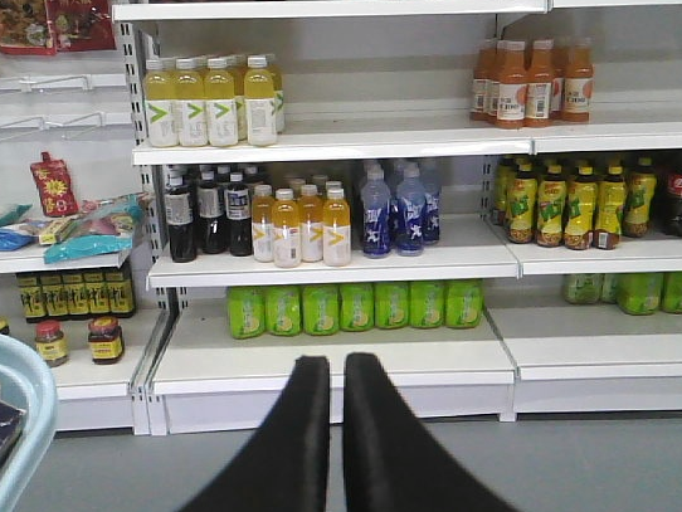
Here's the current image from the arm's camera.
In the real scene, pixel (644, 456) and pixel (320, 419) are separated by 1.66 m, point to point.
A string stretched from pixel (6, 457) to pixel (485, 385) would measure 1.41 m.
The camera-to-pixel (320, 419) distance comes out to 0.09 m.
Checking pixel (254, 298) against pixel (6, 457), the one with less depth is pixel (6, 457).
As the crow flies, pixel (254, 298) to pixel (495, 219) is 0.70 m.
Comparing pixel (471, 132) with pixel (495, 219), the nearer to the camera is pixel (471, 132).
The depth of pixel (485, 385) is 1.57 m.
